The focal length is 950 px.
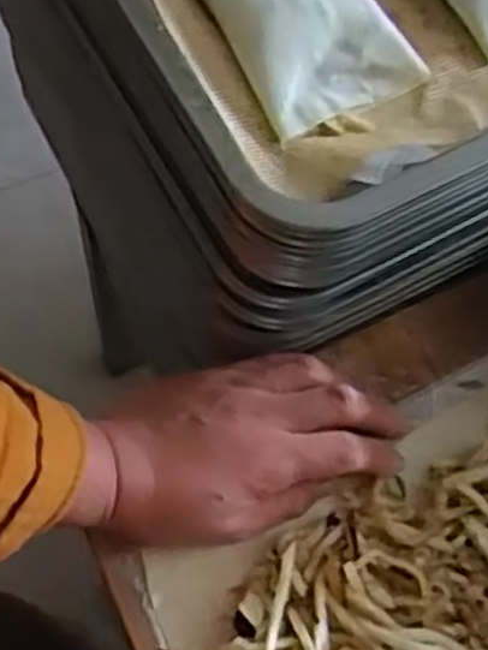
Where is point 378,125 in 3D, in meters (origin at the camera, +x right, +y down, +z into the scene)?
(0.061, -0.092, 0.438)

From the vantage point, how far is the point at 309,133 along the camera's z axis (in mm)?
427

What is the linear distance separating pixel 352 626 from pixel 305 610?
0.075 feet

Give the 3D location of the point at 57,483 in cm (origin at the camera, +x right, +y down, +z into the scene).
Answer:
(-8.2, 6.9, 41.3)

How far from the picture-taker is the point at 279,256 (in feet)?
1.32

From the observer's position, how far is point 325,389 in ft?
1.57

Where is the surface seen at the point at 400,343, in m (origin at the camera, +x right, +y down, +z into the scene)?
(0.085, 0.009, 0.531)

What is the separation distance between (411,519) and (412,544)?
1.2 centimetres

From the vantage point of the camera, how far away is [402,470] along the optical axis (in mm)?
509

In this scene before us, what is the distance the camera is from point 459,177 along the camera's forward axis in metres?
0.39

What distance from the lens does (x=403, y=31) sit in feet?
1.51

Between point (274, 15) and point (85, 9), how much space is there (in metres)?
0.10

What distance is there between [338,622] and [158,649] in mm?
89

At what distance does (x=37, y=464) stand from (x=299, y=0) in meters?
0.24

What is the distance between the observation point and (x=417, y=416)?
0.52m

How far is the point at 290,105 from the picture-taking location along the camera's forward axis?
0.43 metres

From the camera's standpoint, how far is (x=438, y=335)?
20.96 inches
